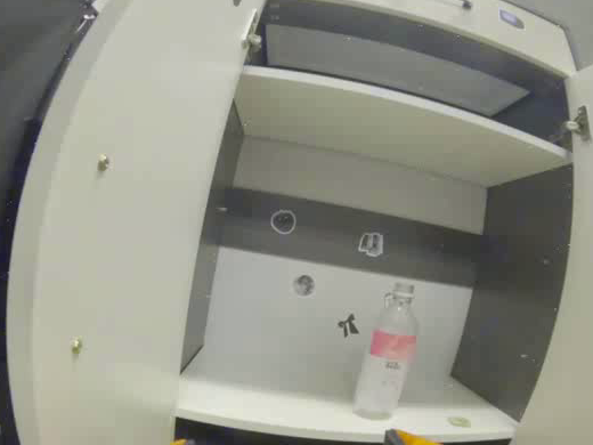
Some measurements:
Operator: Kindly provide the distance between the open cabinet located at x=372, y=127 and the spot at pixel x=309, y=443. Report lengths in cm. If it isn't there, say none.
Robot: 68.9
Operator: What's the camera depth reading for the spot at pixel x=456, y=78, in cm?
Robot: 60.9
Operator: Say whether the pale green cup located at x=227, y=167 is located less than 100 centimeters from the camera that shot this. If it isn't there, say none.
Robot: none
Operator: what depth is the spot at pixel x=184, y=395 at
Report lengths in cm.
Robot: 38.3
